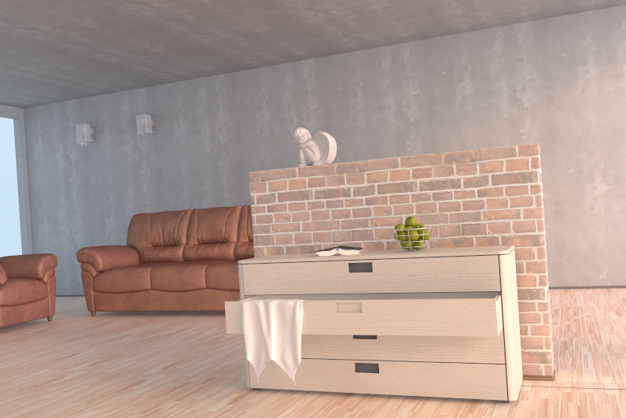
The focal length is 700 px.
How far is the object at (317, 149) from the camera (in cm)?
365.9
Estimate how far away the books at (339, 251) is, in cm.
322.6
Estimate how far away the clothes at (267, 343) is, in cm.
297.4
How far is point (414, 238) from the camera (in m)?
3.085
